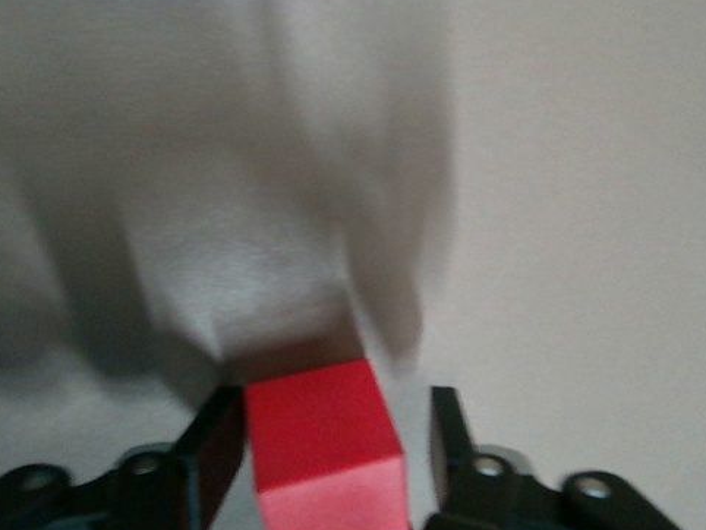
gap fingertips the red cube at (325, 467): 0.041m.
